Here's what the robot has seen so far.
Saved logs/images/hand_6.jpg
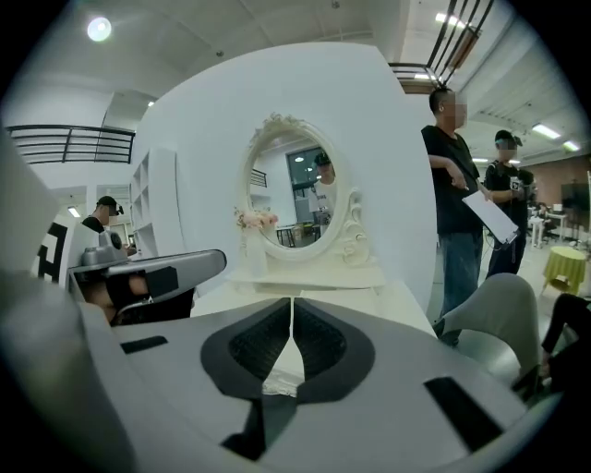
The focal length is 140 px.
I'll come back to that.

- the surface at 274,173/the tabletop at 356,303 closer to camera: The tabletop at 356,303.
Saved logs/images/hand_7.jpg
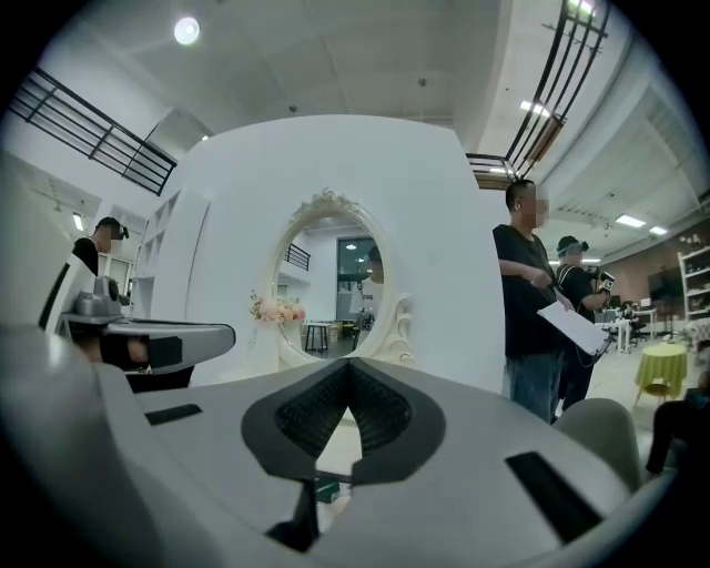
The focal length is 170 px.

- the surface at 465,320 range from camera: 0.480 meters.
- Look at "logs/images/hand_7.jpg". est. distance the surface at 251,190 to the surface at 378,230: 0.834 meters.
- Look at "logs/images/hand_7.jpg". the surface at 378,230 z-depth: 0.565 meters.
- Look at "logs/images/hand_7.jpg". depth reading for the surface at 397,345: 0.486 meters.
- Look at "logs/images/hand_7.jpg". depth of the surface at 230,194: 0.909 meters.
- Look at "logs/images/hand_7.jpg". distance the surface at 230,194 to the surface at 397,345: 1.311 meters.
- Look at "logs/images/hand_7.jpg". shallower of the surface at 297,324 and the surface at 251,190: The surface at 297,324.
